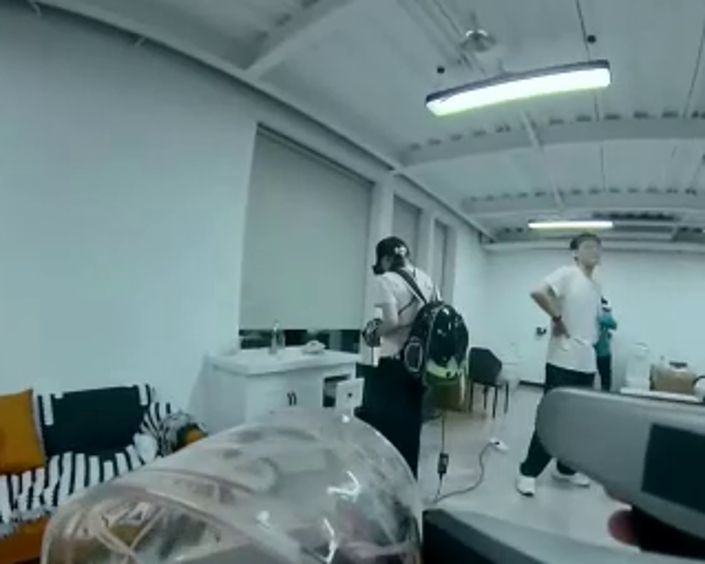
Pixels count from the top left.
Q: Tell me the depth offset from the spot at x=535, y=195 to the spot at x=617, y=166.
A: -1.10 metres
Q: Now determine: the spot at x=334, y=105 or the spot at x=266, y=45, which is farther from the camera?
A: The spot at x=334, y=105
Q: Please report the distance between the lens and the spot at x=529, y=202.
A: 3.93 metres
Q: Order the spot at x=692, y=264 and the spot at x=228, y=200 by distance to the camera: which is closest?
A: The spot at x=228, y=200
